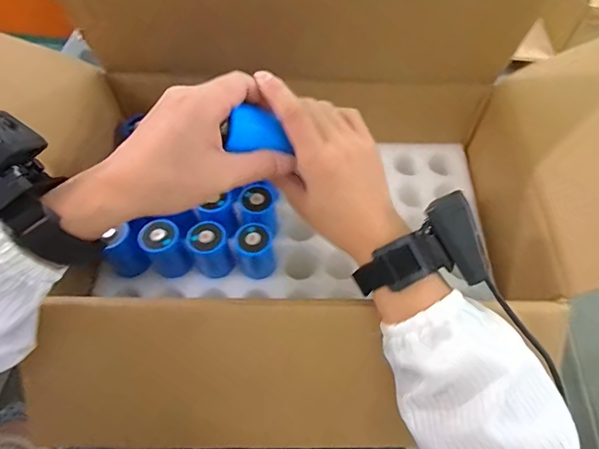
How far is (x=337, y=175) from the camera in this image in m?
0.311

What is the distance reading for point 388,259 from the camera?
0.312 meters

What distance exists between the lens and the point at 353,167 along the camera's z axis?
32.1 cm

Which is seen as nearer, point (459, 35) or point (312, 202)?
point (312, 202)

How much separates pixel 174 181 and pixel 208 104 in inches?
2.21

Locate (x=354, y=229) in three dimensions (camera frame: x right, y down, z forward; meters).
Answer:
(0.042, 0.004, 0.319)

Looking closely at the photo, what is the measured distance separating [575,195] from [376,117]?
26.0 centimetres

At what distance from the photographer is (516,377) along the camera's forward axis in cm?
28.1

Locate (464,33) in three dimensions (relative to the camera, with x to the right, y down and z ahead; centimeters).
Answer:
(16.9, -19.5, 42.0)

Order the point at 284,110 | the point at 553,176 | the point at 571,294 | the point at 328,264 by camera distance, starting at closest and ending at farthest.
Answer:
the point at 284,110, the point at 571,294, the point at 553,176, the point at 328,264

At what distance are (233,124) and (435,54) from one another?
0.270m

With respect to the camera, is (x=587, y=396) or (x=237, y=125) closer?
(x=237, y=125)

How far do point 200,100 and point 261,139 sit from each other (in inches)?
2.34

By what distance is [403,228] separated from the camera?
0.332 metres

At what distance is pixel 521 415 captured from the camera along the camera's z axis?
0.897 feet

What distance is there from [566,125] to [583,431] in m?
1.008

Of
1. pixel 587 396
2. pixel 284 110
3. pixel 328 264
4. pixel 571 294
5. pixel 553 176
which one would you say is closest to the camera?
pixel 284 110

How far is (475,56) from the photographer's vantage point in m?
0.447

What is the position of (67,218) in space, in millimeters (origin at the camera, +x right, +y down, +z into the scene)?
(-144, -4, 272)

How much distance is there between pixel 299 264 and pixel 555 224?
0.272m

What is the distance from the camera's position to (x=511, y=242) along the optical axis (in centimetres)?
45.4

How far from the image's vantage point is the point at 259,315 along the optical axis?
0.361 m

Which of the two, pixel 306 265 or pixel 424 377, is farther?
pixel 306 265
